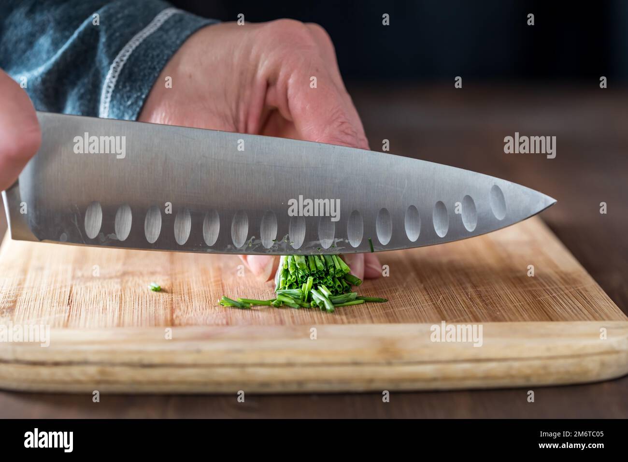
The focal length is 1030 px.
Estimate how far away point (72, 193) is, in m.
0.384
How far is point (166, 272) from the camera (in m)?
0.412
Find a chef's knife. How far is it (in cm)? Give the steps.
Pixel: (244, 192)
Opposite edges: (10, 188), (553, 203)
Span in the image = sqrt((553 - 10)^2 + (203 - 188)^2) = 543 px
True span ≈ 20.5 cm
Distance = focal length * true span / span in the image = 1030 * 20.5 / 543 = 38.9 cm
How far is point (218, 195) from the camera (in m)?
0.388
